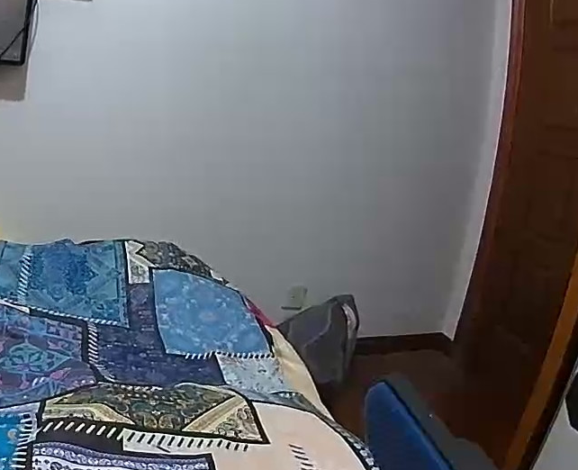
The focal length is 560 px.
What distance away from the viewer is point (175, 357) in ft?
2.846

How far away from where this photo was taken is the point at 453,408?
206.0 centimetres

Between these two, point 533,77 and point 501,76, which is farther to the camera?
point 501,76

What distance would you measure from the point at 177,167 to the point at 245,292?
52.9cm

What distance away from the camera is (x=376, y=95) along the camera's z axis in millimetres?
2022

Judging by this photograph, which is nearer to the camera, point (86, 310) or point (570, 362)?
point (86, 310)

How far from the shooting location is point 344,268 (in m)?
2.169

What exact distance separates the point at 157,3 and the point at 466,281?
173.1 centimetres

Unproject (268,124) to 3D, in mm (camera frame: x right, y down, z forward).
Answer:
(-62, -369, 1848)

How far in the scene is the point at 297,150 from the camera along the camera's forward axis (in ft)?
6.317

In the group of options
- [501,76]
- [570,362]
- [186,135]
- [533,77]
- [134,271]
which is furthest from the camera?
[501,76]

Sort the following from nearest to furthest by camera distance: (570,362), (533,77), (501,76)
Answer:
(570,362) → (533,77) → (501,76)

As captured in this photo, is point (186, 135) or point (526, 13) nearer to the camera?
point (186, 135)

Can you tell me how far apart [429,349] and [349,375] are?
0.555 meters

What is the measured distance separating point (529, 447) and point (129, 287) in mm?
1095

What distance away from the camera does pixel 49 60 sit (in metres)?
1.459

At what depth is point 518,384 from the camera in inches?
79.87

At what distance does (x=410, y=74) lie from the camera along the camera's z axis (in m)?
2.075

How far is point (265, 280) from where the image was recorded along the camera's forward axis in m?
2.012

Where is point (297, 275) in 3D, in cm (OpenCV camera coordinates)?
(3.4, 15.1, 207.2)

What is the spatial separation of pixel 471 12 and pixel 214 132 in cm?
127.8

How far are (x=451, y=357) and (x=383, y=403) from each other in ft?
8.131

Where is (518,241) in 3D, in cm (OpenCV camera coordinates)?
(95.2, 3.0, 213.9)
